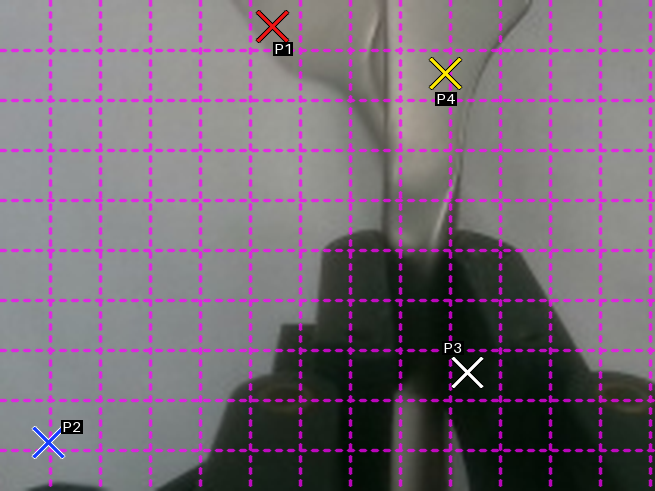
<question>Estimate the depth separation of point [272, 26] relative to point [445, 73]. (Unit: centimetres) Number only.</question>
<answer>5.2</answer>
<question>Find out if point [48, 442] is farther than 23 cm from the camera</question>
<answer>No</answer>
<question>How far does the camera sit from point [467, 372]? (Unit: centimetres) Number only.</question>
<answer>8.1</answer>
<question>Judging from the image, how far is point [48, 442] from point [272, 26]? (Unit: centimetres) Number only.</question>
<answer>9.4</answer>
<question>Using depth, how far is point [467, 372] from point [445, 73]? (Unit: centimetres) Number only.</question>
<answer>3.6</answer>
